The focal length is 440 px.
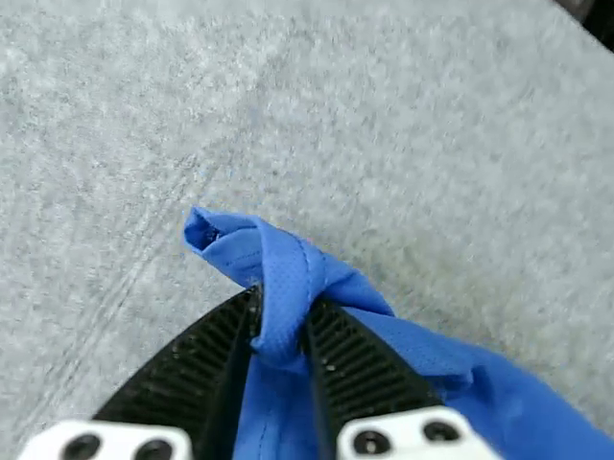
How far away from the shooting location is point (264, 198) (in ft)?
1.055

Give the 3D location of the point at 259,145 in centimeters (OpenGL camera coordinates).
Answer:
(-2.7, 5.9, -32.6)

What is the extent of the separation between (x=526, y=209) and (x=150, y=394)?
0.353 metres

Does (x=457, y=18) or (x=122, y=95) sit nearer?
(x=122, y=95)

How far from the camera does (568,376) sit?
0.348 meters

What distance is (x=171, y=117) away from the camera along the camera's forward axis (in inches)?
12.50

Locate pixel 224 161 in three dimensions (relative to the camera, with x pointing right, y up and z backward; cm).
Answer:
(-5.2, 4.6, -32.0)

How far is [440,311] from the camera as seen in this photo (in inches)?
13.23

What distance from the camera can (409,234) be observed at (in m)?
0.340

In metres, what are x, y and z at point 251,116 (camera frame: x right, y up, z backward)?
(-0.033, 0.081, -0.328)

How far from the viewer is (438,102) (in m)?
0.359

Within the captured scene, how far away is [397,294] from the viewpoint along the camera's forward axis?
1.087ft

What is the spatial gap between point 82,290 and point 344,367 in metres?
0.248

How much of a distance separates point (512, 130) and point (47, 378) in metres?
0.394

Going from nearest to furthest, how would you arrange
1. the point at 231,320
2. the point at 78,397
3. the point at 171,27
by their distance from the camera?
the point at 231,320
the point at 78,397
the point at 171,27

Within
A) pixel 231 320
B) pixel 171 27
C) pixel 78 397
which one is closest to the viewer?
pixel 231 320

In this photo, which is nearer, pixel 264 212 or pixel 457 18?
pixel 264 212

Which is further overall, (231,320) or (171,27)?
(171,27)

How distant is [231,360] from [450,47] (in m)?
0.352

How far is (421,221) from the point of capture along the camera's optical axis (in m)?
0.343

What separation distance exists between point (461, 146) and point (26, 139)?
32.5 centimetres

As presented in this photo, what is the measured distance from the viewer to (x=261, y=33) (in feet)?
1.114

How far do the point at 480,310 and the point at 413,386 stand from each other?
0.283 meters
